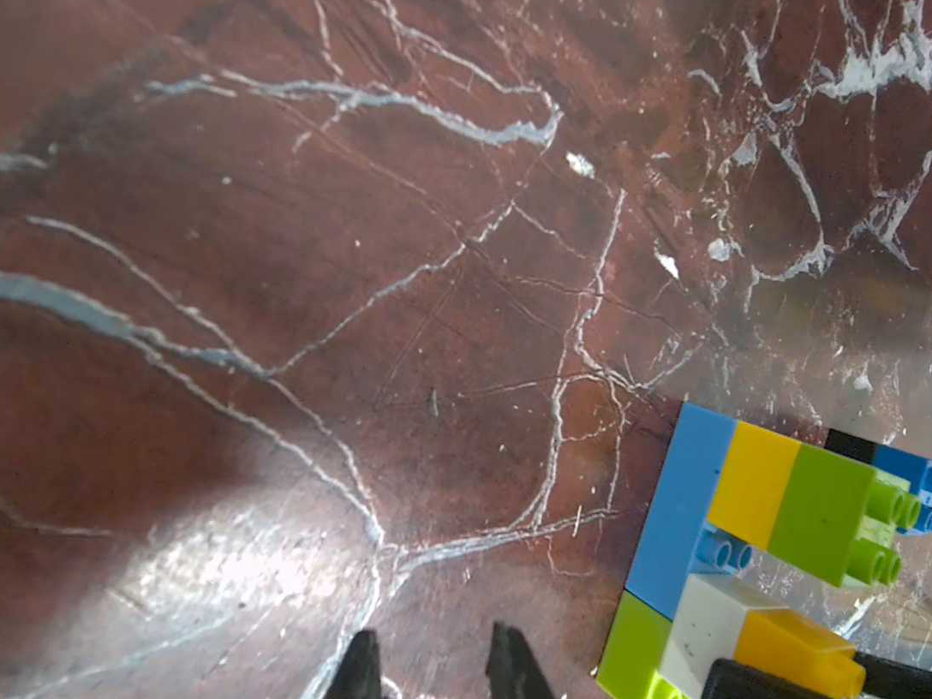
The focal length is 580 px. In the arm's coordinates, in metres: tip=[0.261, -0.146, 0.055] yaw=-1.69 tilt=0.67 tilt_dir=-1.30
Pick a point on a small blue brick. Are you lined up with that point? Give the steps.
Small blue brick: pixel (702, 438)
Where the gripper would land, going straight down: (326, 535)
Gap right in the picture ≈ 0.128 m
Gap up in the picture ≈ -0.007 m, after correcting for the viewing angle (in raw pixels, the point is above the landing spot)
Picture right, in the arm's axes = (cos(yaw), sin(yaw)) = (cos(-1.69), sin(-1.69)) = (-0.119, -0.993)
Picture up, in the arm's axes = (-sin(yaw), cos(yaw)) = (0.993, -0.119)
Move = gap right · picture right + gap up · picture up = 0.128 · (-0.119, -0.993) + (-0.007) · (0.993, -0.119) = (-0.022, -0.126) m
Goal = tip + move = (0.261, -0.146) + (-0.022, -0.126) = (0.239, -0.272) m
Distance to move = √((-0.022)² + (-0.126)²) = 0.128 m
Lined up (within 0.02 m)? 0.128 ≥ 0.02, so no
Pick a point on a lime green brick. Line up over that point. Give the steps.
Lime green brick: pixel (628, 673)
Where the gripper would land, going straight down: (326, 535)
Gap right in the picture ≈ 0.099 m
Gap up in the picture ≈ -0.078 m
Picture right, in the arm's axes = (cos(yaw), sin(yaw)) = (cos(-1.69), sin(-1.69)) = (-0.119, -0.993)
Picture up, in the arm's axes = (-sin(yaw), cos(yaw)) = (0.993, -0.119)
Move = gap right · picture right + gap up · picture up = 0.099 · (-0.119, -0.993) + (-0.078) · (0.993, -0.119) = (-0.089, -0.089) m
Goal = tip + move = (0.261, -0.146) + (-0.089, -0.089) = (0.172, -0.235) m
Distance to move = √((-0.089)² + (-0.089)²) = 0.126 m
Already lined up (within 0.02 m)? 0.126 ≥ 0.02, so no
